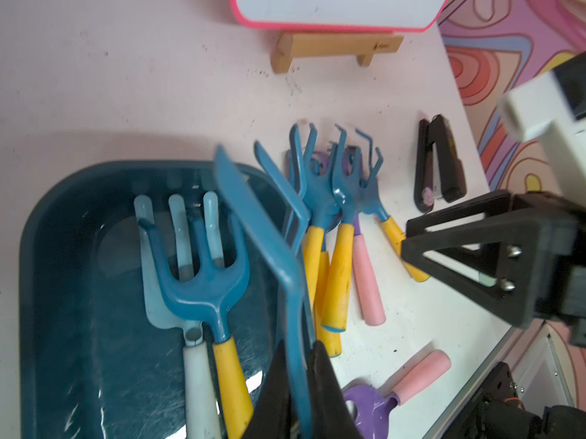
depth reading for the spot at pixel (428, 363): 32 cm.
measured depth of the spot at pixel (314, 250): 26 cm.
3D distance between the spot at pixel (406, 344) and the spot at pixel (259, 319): 22 cm.
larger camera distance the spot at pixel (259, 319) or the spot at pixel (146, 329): The spot at pixel (259, 319).
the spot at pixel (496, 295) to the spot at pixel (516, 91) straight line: 13 cm.
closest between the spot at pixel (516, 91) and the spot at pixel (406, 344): The spot at pixel (516, 91).
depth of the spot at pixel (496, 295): 16 cm.
